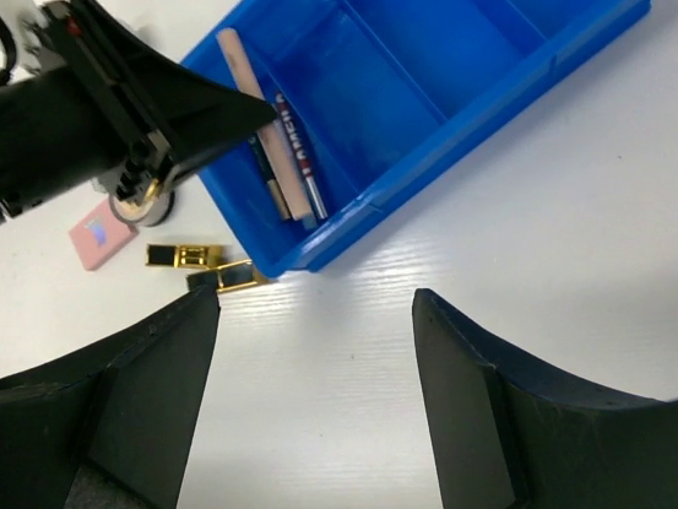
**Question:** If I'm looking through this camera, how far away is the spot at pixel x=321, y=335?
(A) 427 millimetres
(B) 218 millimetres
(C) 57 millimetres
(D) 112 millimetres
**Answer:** A

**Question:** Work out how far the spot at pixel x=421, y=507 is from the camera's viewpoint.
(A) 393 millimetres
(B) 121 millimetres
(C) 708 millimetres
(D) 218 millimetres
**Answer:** A

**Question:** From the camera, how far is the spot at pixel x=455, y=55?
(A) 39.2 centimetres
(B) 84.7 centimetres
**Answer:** A

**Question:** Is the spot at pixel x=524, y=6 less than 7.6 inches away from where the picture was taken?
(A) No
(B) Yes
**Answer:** A

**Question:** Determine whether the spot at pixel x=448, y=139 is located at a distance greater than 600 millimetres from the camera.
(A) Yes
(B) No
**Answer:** B

